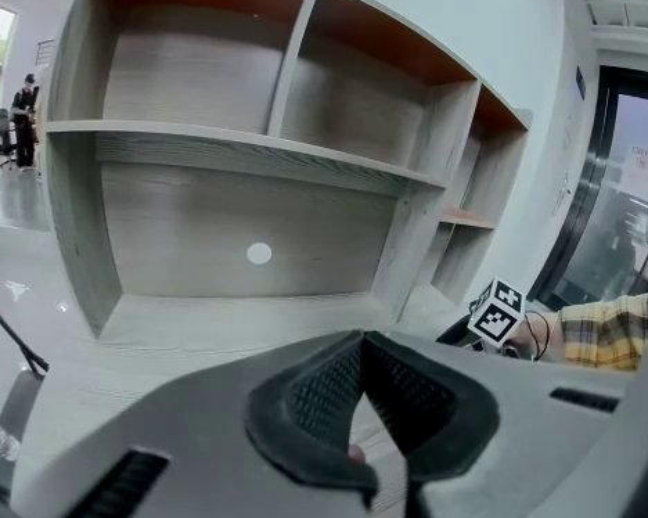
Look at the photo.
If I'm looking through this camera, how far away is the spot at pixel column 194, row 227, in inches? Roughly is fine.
Approximately 15 inches
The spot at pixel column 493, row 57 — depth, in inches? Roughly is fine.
Approximately 12 inches
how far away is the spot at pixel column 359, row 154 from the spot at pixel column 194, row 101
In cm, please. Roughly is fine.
Approximately 31 centimetres
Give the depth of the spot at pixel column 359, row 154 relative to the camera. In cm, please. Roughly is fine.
Approximately 38 centimetres
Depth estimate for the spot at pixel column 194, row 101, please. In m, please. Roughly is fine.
Approximately 0.26 metres
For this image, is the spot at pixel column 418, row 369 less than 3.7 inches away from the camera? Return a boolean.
True
